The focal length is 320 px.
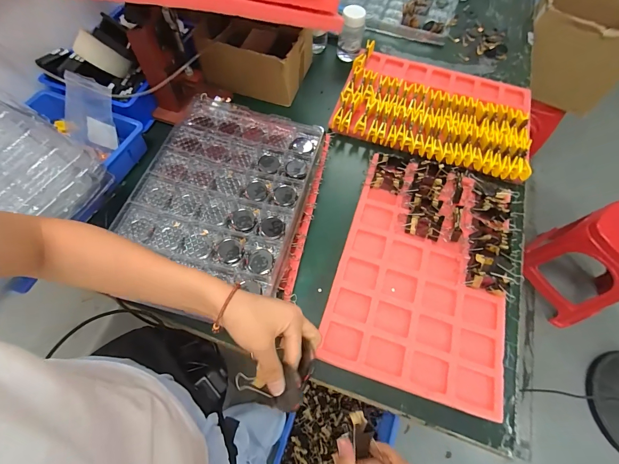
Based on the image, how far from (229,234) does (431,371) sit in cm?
43.3

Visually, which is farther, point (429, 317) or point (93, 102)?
point (93, 102)

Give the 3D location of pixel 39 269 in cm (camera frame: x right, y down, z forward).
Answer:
(-27.0, 3.8, 31.7)

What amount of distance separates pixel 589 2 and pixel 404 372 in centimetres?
153.1

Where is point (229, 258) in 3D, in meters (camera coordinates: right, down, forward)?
(-0.140, 0.046, 0.555)

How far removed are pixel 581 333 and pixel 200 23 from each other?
6.668ft

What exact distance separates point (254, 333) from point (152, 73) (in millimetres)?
738

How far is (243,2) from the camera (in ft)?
1.955

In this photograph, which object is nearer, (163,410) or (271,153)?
(163,410)

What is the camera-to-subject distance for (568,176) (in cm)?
187.1

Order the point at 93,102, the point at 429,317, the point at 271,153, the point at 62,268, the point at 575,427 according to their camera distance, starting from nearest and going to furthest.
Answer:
the point at 62,268 → the point at 429,317 → the point at 271,153 → the point at 93,102 → the point at 575,427

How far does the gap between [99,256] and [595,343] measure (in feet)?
6.512

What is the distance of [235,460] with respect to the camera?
495 mm

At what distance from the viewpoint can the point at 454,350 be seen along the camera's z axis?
580 mm

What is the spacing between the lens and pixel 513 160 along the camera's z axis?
74.6cm

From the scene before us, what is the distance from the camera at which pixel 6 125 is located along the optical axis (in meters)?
0.500

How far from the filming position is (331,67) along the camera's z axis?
1.014 m

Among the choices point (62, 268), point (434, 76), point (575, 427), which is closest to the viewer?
point (62, 268)

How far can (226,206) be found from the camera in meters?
0.610

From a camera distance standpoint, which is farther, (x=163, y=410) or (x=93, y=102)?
(x=93, y=102)

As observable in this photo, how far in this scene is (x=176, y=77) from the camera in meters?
0.741

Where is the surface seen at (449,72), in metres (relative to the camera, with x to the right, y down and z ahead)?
(0.413, -0.473, 0.938)

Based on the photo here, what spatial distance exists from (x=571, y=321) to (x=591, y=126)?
111.7cm
